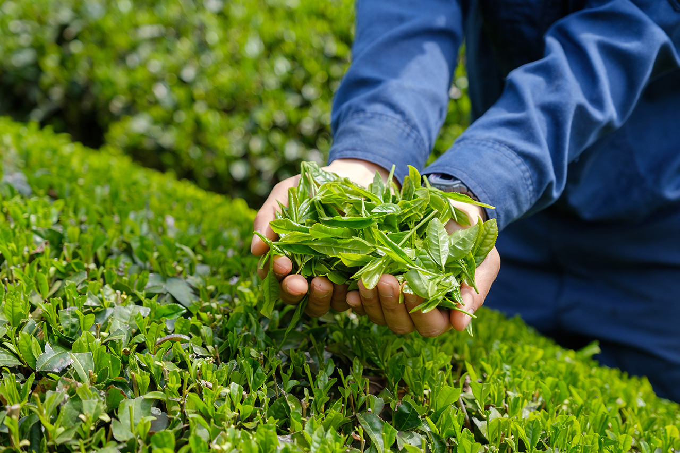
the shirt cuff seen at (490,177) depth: 51 centimetres
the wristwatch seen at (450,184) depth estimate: 52 centimetres
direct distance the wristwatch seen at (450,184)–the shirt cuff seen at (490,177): 3 centimetres
